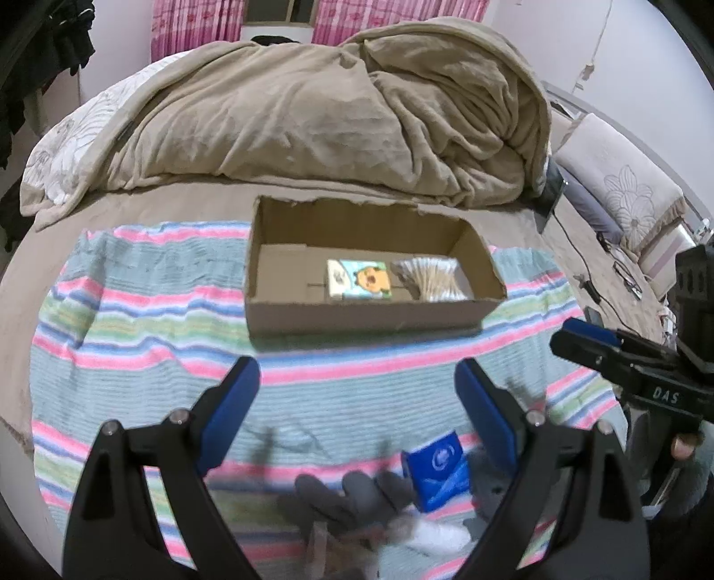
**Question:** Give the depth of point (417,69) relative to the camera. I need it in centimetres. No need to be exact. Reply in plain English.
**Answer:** The camera is 39 cm from point (417,69).

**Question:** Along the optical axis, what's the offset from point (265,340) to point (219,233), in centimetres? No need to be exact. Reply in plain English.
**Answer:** by 4 cm

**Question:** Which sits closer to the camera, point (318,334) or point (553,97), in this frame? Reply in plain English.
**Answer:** Point (318,334) is nearer the lens.

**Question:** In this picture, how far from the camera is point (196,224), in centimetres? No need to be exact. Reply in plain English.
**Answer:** It's about 29 cm away.

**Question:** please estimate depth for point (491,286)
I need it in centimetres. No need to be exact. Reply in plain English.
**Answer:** Approximately 28 cm.

